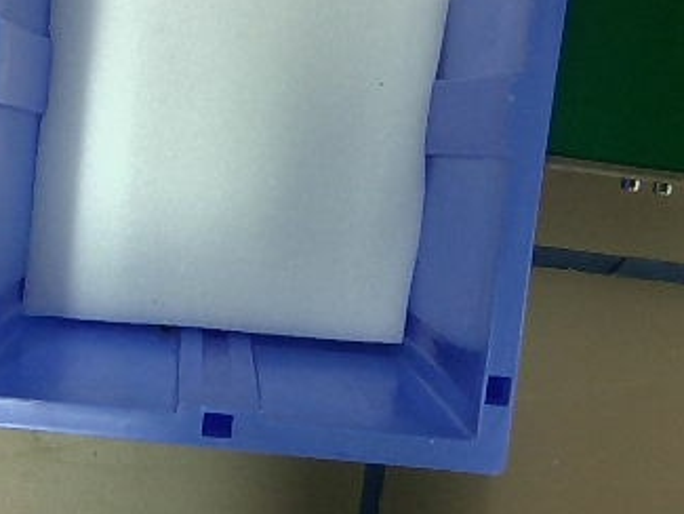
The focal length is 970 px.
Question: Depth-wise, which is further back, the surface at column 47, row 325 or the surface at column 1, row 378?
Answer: the surface at column 47, row 325

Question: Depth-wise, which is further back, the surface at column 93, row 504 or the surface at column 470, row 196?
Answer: the surface at column 93, row 504

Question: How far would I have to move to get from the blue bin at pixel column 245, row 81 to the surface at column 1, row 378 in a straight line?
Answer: 16.3 cm

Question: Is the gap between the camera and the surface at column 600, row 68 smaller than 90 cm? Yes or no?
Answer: yes

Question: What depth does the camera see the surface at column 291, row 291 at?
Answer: 42.6 cm

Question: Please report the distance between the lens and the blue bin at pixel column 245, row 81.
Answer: 41.4 cm

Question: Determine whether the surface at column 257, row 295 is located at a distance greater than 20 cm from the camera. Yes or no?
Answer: yes

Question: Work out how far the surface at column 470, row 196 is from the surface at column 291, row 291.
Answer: 9.7 cm

